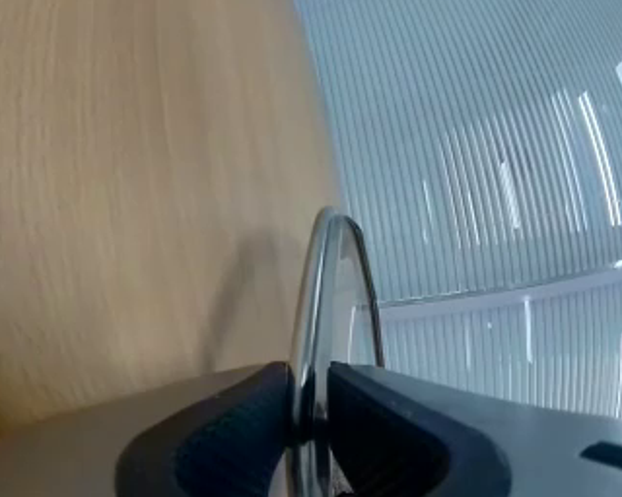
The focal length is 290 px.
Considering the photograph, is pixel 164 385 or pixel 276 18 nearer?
pixel 164 385

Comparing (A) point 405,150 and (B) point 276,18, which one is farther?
(A) point 405,150

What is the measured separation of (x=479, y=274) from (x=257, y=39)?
647 mm

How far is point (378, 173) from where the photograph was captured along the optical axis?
69.4 centimetres

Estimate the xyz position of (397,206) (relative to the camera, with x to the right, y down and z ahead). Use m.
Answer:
(0.207, -0.099, 0.684)

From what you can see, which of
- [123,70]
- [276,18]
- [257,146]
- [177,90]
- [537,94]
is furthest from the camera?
[537,94]

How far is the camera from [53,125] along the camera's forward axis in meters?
0.07

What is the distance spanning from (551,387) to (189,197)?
2.846 feet

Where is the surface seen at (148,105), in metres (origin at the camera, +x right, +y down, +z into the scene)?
(-0.074, -0.065, 0.114)

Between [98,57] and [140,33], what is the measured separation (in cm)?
3.6

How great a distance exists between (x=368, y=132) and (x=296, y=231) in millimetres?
502

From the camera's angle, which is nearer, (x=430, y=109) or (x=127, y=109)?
(x=127, y=109)

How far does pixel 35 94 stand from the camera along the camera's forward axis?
0.204 feet

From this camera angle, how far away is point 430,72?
0.65 meters

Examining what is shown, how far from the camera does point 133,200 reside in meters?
0.10

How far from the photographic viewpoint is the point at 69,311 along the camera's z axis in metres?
0.07

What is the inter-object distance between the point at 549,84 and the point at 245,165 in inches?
32.22

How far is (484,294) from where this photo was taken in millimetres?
625

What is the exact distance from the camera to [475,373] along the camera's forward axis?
63.6cm

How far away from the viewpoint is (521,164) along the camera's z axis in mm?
598

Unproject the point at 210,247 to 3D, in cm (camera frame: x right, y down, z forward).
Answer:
(-5.4, 0.0, 15.4)

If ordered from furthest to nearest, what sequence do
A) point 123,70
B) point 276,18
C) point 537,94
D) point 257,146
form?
point 537,94 > point 276,18 > point 257,146 > point 123,70
